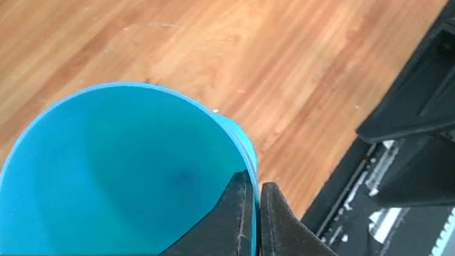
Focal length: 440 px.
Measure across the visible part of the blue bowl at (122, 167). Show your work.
True size ≈ 7.8 cm
Edges: (2, 169), (256, 169)
Size in the image = 256 - 2 = 254 px
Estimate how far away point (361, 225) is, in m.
0.470
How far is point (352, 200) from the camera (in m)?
0.473
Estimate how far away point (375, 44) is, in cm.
52.4
